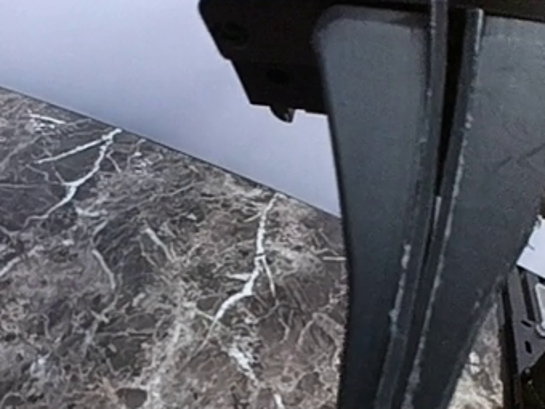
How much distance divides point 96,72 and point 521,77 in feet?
1.988

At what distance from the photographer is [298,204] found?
1.723 feet

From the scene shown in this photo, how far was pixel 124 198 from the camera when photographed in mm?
441

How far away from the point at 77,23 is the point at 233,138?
0.229 meters

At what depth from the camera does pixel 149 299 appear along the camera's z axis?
0.351 metres

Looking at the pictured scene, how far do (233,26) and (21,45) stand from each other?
2.060ft

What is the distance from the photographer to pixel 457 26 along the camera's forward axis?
0.083 metres

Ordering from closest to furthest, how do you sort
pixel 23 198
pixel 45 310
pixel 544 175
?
pixel 544 175 → pixel 45 310 → pixel 23 198

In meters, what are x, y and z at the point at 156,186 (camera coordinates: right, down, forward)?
(-0.101, -0.016, 0.471)

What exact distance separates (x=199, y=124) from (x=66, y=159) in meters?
0.181

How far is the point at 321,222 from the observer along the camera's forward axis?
508 millimetres

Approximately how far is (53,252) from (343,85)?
0.322 m

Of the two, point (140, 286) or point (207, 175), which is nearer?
point (140, 286)

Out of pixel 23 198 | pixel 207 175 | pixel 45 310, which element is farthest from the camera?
pixel 207 175

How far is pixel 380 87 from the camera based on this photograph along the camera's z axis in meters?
0.083

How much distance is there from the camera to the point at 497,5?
0.080m

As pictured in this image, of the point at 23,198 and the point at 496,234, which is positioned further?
the point at 23,198

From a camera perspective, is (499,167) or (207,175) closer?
(499,167)

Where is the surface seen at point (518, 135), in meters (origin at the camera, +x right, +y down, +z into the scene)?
(0.036, -0.011, 0.076)

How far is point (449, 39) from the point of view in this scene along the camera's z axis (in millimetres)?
84

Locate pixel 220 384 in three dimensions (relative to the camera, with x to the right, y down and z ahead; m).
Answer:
(-0.029, 0.105, 0.308)

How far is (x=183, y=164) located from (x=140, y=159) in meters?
0.042

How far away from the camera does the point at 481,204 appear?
0.077m
